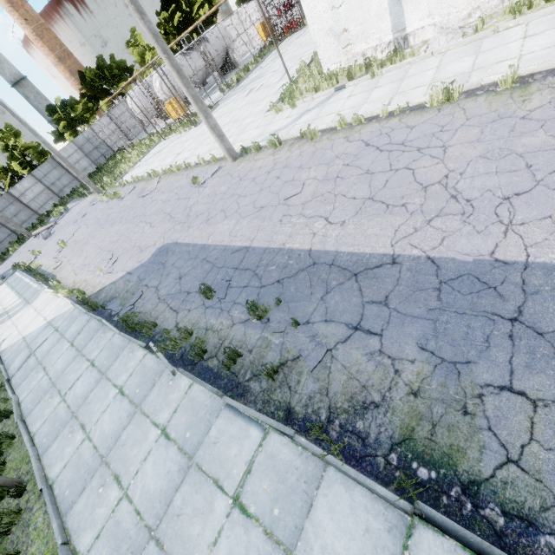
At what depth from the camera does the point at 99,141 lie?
32500 mm

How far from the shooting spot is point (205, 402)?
496cm

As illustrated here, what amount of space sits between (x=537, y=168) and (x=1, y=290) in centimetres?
2711

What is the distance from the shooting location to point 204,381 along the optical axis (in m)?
5.29

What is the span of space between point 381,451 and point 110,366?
6678mm

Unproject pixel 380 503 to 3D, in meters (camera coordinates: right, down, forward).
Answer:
(1.11, 2.43, 2.99)

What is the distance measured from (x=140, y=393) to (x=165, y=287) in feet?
10.5

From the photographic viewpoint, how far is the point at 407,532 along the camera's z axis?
2.80 m

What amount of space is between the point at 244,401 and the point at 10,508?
5.67 m

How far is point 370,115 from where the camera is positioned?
8.62 metres

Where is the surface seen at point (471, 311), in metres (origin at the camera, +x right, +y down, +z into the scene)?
(2.64, 0.47, 3.79)

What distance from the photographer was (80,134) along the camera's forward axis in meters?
32.5

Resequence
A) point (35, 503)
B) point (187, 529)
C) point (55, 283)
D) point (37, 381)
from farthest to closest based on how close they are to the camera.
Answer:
point (55, 283) → point (37, 381) → point (35, 503) → point (187, 529)

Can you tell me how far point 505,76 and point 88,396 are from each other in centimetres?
1221

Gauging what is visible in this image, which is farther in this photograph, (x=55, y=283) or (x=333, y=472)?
(x=55, y=283)

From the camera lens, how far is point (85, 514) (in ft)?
15.5

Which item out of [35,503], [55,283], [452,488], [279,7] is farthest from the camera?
[279,7]

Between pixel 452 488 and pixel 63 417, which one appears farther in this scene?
pixel 63 417

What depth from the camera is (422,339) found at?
3.87 metres

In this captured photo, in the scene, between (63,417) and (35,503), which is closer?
(35,503)

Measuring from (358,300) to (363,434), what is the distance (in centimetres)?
205

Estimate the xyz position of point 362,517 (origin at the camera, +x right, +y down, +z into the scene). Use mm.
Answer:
(921, 2585, 2992)

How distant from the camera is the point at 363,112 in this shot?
8.91 meters
